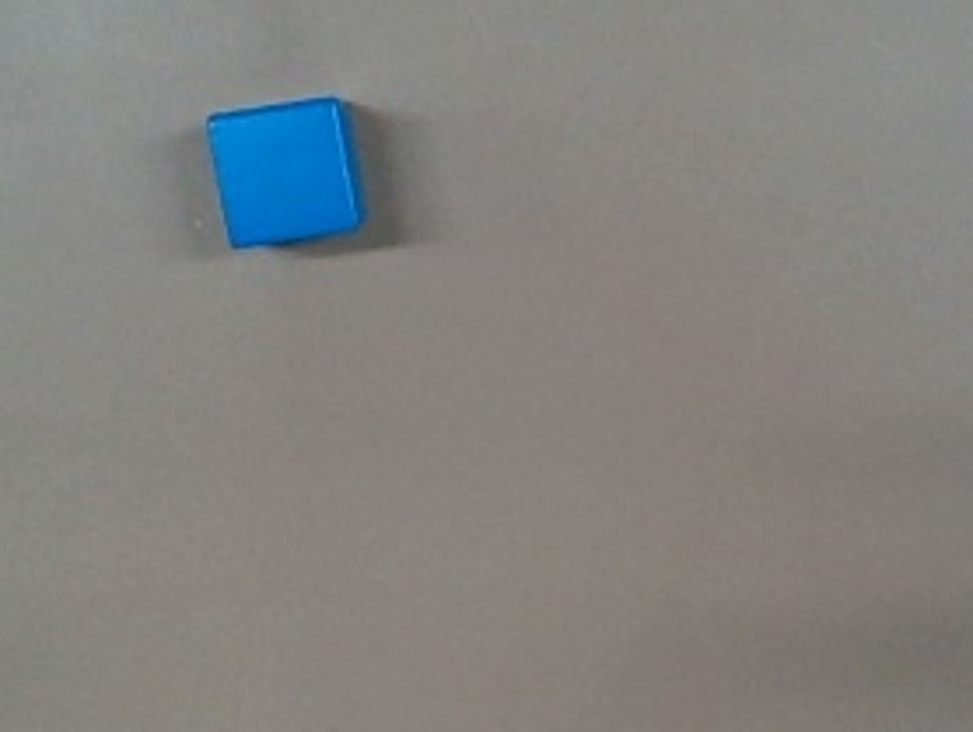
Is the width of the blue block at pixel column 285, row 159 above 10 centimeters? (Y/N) N
